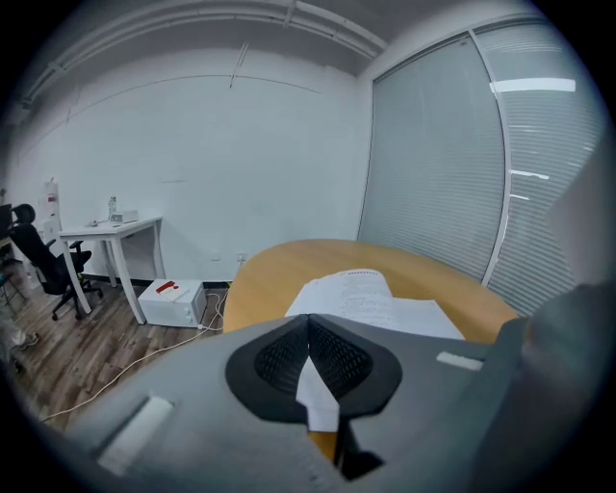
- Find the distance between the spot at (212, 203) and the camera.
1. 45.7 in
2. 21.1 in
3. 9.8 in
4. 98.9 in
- 1
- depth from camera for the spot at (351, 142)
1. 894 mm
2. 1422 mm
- 2
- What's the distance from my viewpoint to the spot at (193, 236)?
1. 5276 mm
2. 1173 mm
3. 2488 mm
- 2
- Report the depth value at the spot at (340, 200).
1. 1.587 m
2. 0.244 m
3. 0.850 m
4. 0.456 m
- 1
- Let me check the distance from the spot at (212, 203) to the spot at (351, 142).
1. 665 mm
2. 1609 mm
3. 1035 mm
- 2
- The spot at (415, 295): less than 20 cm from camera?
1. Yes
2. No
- 2
